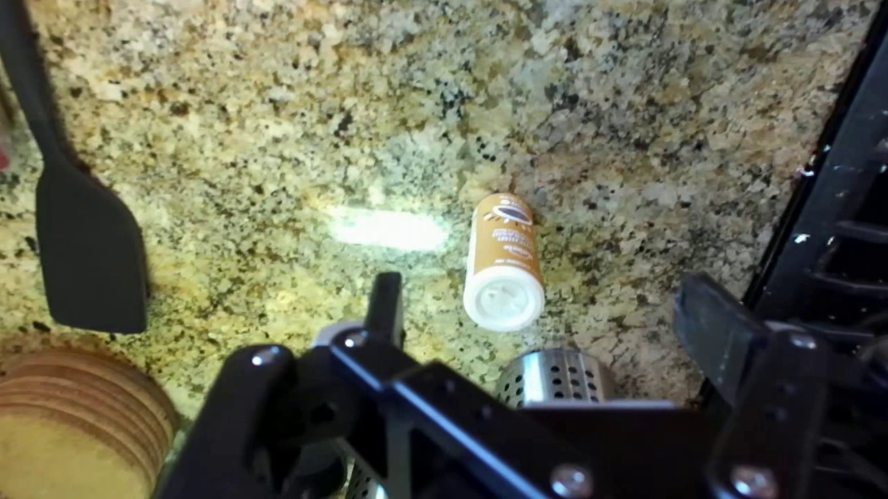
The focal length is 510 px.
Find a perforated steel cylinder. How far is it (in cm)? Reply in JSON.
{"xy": [562, 372], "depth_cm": 46.0}
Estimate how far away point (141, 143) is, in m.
0.408
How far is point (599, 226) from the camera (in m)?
0.414
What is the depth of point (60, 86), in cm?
38.8
